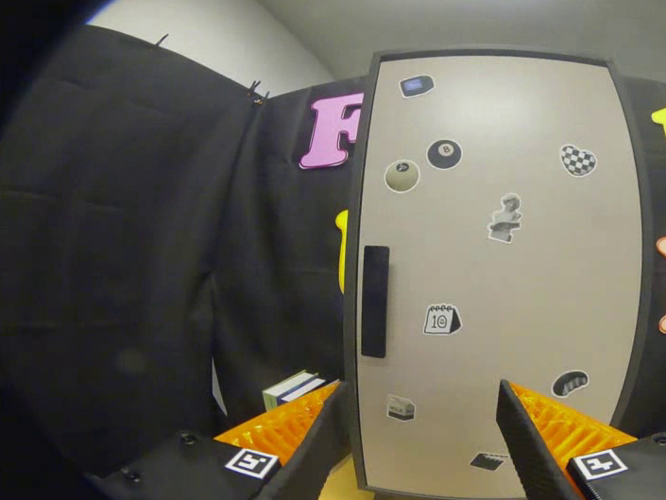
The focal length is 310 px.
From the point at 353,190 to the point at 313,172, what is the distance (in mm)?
614

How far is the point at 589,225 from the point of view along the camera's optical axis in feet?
0.821

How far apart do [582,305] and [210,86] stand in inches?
55.33

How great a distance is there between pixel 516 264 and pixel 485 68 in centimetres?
31.3

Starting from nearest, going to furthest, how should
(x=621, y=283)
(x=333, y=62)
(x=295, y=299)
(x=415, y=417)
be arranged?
(x=621, y=283) < (x=415, y=417) < (x=295, y=299) < (x=333, y=62)

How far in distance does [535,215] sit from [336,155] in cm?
75.1

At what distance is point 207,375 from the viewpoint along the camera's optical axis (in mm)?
1020

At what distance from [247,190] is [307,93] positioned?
481 mm

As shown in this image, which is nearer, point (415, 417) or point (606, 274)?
point (606, 274)

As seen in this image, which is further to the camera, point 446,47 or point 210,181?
point 210,181

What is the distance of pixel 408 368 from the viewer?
34.2 cm

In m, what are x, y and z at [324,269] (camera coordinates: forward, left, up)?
(0.891, 0.026, -0.064)

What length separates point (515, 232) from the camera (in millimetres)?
293

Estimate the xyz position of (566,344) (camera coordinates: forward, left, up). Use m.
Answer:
(0.254, -0.249, -0.122)

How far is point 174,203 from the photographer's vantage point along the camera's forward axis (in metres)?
0.987

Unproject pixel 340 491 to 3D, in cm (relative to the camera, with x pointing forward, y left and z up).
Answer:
(46.7, 4.5, -57.1)

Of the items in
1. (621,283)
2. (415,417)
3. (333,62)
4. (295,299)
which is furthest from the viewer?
(333,62)

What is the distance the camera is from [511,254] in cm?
29.4

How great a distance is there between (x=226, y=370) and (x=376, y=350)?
3.037 ft

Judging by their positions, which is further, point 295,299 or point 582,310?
point 295,299

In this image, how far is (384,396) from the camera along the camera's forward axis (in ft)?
1.166

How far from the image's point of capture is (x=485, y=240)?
309 millimetres

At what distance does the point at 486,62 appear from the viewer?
320 millimetres
